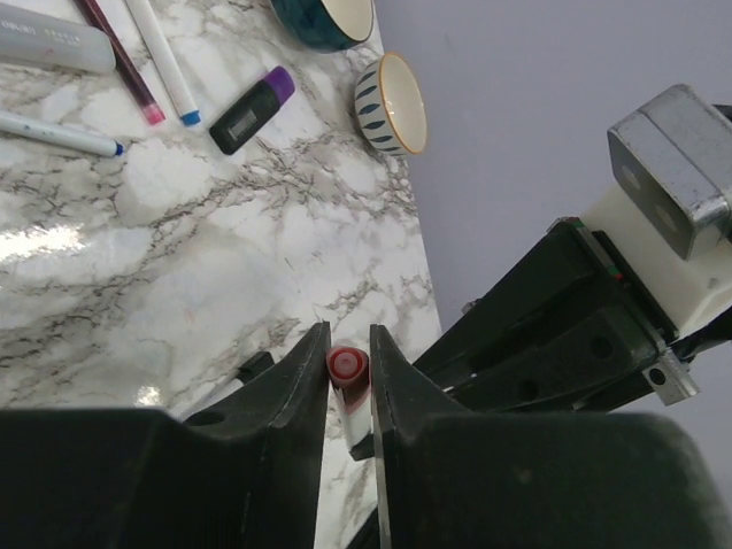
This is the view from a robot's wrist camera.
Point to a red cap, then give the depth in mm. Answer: (347, 366), 132 mm
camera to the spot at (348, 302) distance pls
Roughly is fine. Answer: 451 mm
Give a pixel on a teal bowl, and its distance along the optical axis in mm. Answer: (326, 16), 368 mm
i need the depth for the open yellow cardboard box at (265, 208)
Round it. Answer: not in this picture
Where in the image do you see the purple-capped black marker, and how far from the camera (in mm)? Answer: (252, 110), 344 mm
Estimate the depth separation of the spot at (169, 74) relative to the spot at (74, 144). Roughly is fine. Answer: 55 mm
